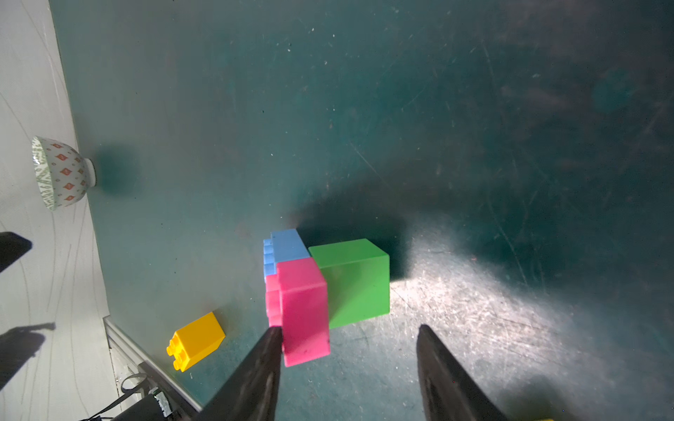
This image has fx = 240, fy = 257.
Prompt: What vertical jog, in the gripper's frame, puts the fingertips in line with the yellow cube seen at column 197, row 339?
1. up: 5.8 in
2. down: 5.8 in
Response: 2.

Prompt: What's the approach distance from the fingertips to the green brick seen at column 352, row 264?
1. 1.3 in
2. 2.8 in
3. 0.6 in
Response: 1.

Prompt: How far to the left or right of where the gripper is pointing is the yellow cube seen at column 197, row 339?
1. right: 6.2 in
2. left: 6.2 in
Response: 2.

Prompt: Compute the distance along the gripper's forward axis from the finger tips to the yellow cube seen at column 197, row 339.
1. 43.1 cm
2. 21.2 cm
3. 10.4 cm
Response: 3.

